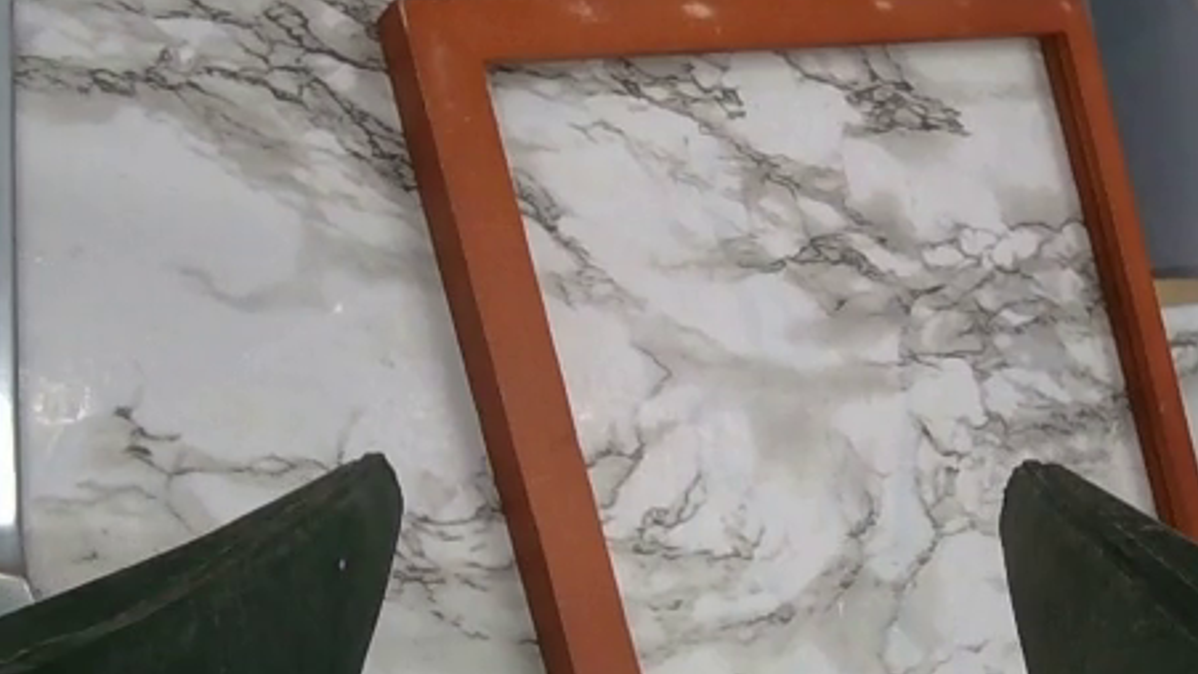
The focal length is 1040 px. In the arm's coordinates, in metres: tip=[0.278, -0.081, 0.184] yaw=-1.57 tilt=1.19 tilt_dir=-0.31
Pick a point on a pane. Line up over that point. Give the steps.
Pane: at (814, 264)
Spot straight below the gripper: (350, 530)
Offset right in the image ≈ 0.162 m
Offset up in the image ≈ 0.103 m
Image right, in the arm's axes = (cos(yaw), sin(yaw)) = (cos(-1.57), sin(-1.57)) = (0.001, -1.000)
Image up, in the arm's axes = (-sin(yaw), cos(yaw)) = (1.000, 0.001)
Move = offset right × image right + offset up × image up = 0.162 × (0.001, -1.000) + 0.103 × (1.000, 0.001) = (0.103, -0.162) m
Target = tip + move = (0.278, -0.081) + (0.103, -0.162) = (0.381, -0.243) m
Distance to move = √(0.103² + (-0.162)²) = 0.192 m
Lined up before the move (within 0.02 m)? 0.192 ≥ 0.02, so no
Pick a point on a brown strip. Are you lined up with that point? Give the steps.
Brown strip: at (442, 41)
Spot straight below the gripper: (350, 530)
Offset right in the image ≈ 0.008 m
Offset up in the image ≈ 0.138 m
Image right, in the arm's axes = (cos(yaw), sin(yaw)) = (cos(-1.57), sin(-1.57)) = (0.001, -1.000)
Image up, in the arm's axes = (-sin(yaw), cos(yaw)) = (1.000, 0.001)
Move = offset right × image right + offset up × image up = 0.008 × (0.001, -1.000) + 0.138 × (1.000, 0.001) = (0.138, -0.008) m
Target = tip + move = (0.278, -0.081) + (0.138, -0.008) = (0.416, -0.089) m
Distance to move = √(0.138² + (-0.008)²) = 0.138 m
Lined up (within 0.02 m)? 0.138 ≥ 0.02, so no
